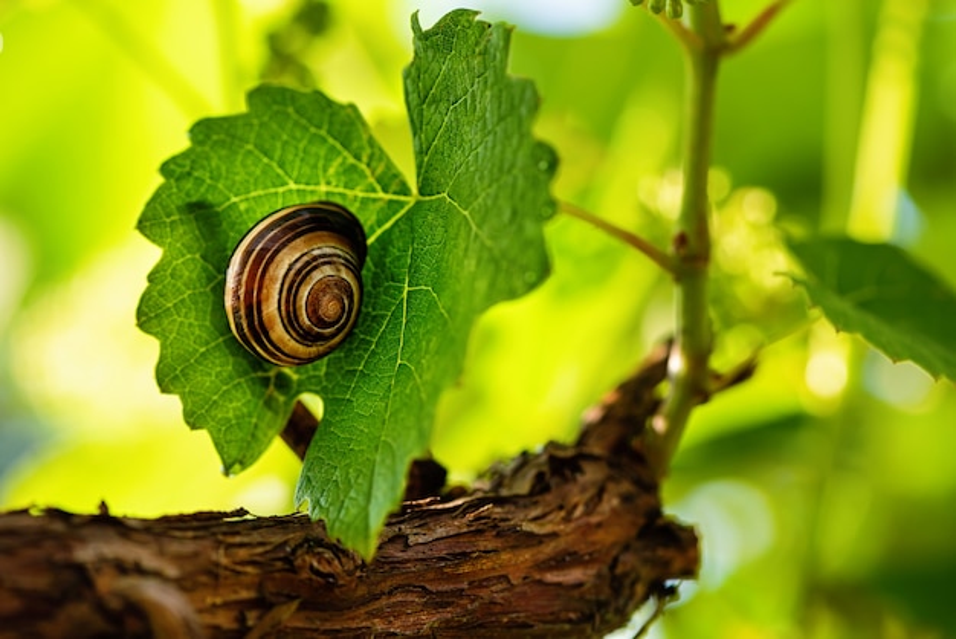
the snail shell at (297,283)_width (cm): 2.2
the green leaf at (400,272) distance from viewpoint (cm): 23.7
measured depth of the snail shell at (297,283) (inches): 9.6
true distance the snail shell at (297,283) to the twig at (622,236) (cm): 4.7
